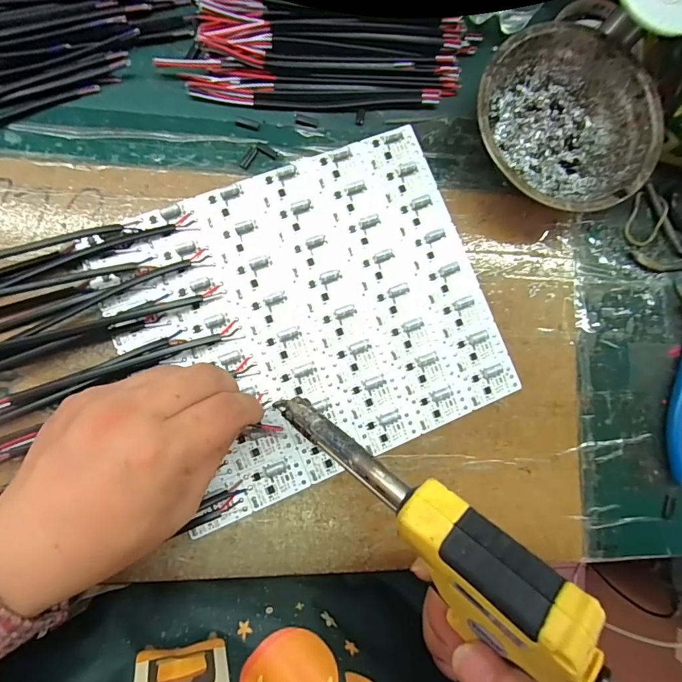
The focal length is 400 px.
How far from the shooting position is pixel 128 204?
0.262 m

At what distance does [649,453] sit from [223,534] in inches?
12.13

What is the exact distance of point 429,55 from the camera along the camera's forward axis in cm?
28.8

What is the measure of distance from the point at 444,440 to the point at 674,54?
0.326m

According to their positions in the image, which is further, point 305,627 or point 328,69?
point 328,69

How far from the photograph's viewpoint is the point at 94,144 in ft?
0.873

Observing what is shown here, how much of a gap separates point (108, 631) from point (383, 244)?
0.929 ft

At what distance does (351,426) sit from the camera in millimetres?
268

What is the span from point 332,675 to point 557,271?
0.291m

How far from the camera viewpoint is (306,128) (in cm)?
28.6

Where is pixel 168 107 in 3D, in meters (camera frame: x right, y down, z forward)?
(-0.118, -0.159, 0.274)

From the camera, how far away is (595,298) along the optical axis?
0.304m

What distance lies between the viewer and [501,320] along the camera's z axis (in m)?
0.290

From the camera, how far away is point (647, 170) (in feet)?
0.892

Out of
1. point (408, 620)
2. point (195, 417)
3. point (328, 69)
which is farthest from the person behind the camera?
point (328, 69)

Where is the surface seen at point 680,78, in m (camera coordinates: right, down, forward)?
(0.239, -0.184, 0.287)

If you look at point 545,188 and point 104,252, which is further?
point 545,188

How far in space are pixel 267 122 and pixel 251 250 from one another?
9.4 centimetres

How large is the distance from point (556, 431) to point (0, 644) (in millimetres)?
328

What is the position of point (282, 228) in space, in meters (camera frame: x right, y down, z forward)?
(-0.040, -0.076, 0.273)

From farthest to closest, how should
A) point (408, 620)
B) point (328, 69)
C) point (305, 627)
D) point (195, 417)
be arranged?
point (328, 69)
point (408, 620)
point (305, 627)
point (195, 417)

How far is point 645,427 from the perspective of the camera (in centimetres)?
29.9

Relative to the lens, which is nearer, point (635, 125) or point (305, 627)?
point (305, 627)
